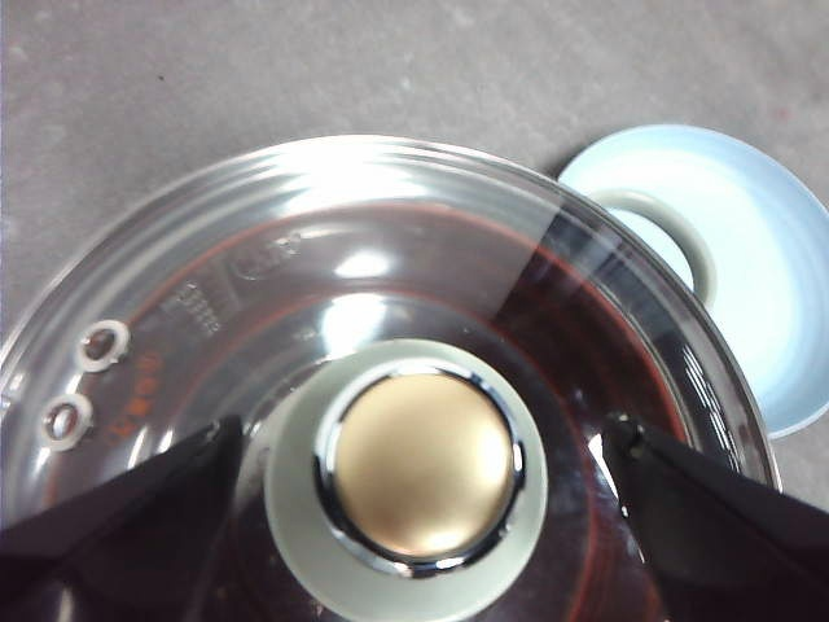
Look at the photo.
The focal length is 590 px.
Distance of the lid at (419, 355) from the lens? Answer in a sentence.
The image puts the lid at (419, 355) at a depth of 5.5 inches.
pointing at the lid at (419, 355): required horizontal and vertical move
Answer in a sentence.
To line the gripper up with the lid at (419, 355), it should move 0.0 inches left and 0.5 inches up.
